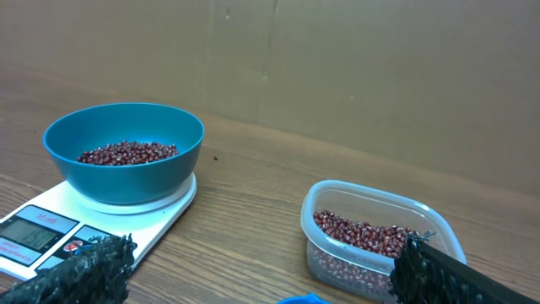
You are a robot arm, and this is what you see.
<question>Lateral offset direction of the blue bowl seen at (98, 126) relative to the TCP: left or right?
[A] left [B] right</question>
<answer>[A] left</answer>
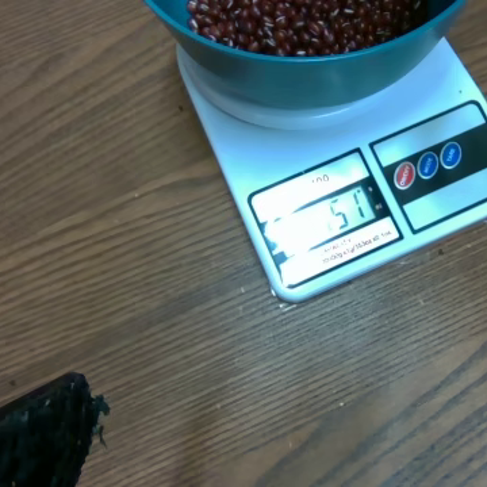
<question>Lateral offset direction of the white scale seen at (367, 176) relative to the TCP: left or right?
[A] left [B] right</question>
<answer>[B] right</answer>
